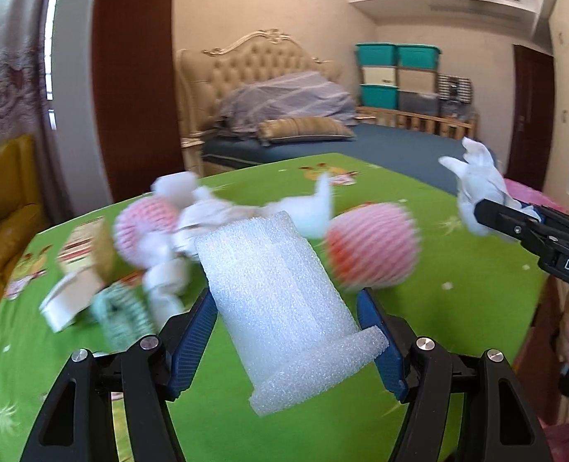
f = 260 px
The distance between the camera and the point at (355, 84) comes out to 3128 millimetres.
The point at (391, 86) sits 2835 millimetres from the camera.
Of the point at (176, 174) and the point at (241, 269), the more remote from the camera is the point at (176, 174).
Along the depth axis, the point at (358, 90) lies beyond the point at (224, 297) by 3135 millimetres.
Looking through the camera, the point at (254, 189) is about 458 millimetres away.
